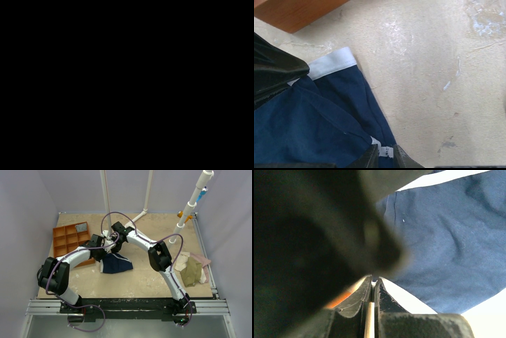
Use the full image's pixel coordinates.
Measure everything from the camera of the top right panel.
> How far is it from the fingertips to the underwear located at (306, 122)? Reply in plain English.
81 mm from the fingertips.
